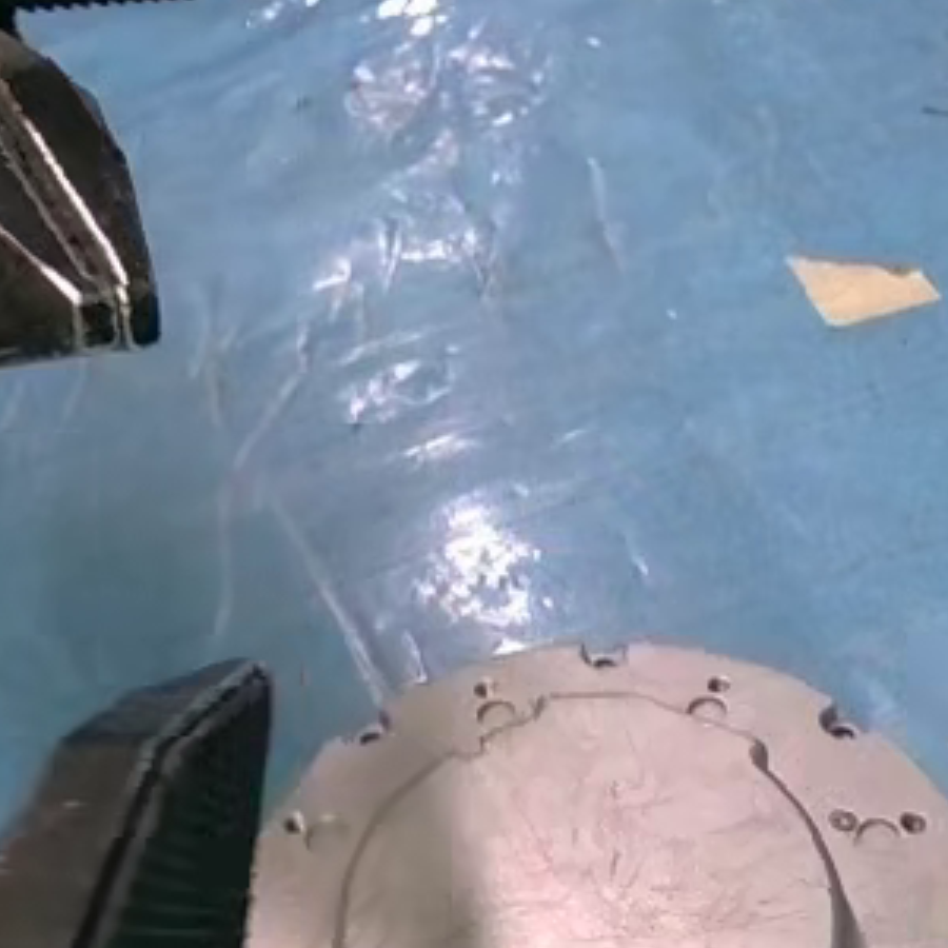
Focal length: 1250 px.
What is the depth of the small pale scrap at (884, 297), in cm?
26.3
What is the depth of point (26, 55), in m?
0.14
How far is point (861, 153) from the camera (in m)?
0.30
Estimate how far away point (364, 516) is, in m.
0.26
